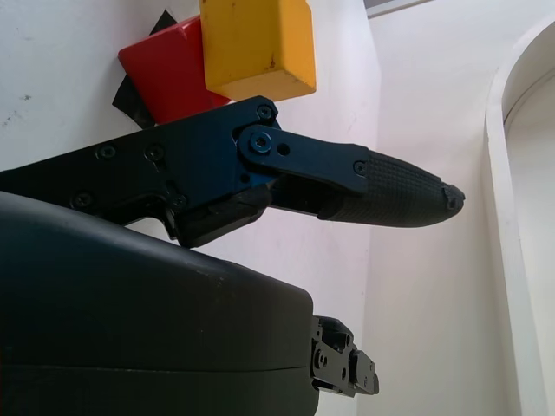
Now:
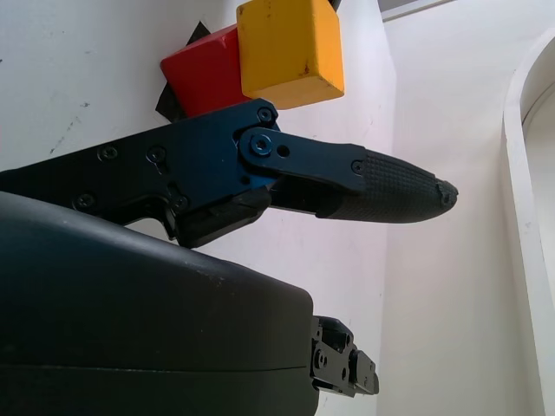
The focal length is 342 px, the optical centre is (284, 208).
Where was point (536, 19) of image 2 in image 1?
[518, 19]
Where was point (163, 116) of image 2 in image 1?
[121, 111]
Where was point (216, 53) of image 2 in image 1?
[176, 44]
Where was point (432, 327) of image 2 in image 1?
[413, 325]
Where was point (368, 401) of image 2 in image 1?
[349, 401]
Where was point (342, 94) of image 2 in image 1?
[313, 90]
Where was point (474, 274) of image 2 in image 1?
[456, 272]
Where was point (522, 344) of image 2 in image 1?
[501, 342]
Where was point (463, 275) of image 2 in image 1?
[445, 273]
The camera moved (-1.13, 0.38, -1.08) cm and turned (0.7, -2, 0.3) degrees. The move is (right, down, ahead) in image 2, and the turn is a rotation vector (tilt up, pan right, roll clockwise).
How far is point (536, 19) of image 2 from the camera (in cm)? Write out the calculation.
In image 1: (518, 19)
Lens distortion: small
Without the rotation = (518, 19) rotated by (-0.7, 2, -0.3) degrees = (533, 19)
Disparity in x = 533 - 536 = -3 px, too small to triangulate
Depth by eye ≈ 89.3 cm
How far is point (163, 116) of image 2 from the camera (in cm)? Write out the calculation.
In image 1: (121, 111)
Lens distortion: small
Without the rotation = (121, 111) rotated by (-0.7, 2, -0.3) degrees = (135, 118)
Disparity in x = 135 - 163 = -28 px
Pixels from centre = 135 - 284 = -149 px
Depth = (focal length × move right - pixels from centre × move ahead) / disparity = (342 × (-1.13) - (-149) × (-1.08)) / (-28) = (-386.46 - 160.92) / (-28) = -547.38 / (-28) = 19.5 cm
